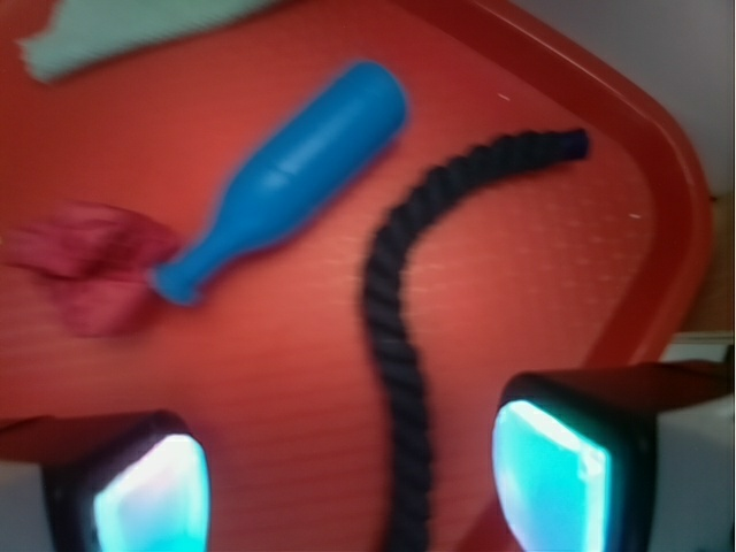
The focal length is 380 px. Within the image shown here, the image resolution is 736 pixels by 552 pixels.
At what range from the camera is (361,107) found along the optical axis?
127mm

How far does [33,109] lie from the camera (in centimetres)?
15.7

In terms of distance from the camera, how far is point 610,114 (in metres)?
0.148

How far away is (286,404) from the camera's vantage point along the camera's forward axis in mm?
139

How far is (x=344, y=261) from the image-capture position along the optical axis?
14.7cm

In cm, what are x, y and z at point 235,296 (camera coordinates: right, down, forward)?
(-4.4, 0.6, 14.4)

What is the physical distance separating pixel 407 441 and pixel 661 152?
15.2 centimetres

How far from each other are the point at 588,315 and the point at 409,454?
89 millimetres

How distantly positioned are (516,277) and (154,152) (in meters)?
0.156

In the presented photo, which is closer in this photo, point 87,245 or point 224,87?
point 87,245

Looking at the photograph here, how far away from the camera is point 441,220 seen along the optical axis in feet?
0.490

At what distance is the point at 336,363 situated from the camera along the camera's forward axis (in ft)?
0.465

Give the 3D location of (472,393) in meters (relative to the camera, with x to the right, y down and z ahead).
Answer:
(0.046, 0.042, 0.142)

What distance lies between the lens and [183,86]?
15.8 centimetres

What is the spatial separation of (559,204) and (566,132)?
1.12 inches

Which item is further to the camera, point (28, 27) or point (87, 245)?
point (28, 27)

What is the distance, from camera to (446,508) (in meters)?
0.136

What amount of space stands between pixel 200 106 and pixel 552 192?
0.151m

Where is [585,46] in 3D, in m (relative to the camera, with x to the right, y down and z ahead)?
(0.097, -0.096, 0.144)

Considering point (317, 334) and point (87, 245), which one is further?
point (317, 334)

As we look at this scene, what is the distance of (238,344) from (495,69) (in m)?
0.157
